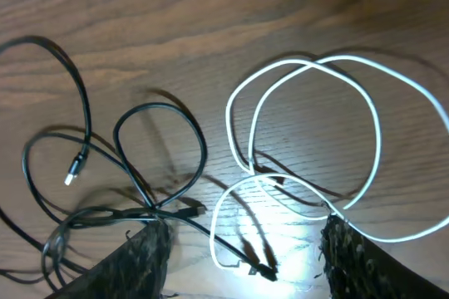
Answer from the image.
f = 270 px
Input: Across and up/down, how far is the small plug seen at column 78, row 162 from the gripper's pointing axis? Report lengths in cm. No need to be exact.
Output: Move 16 cm left and 6 cm down.
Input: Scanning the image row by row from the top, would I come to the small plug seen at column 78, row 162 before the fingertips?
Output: Yes.
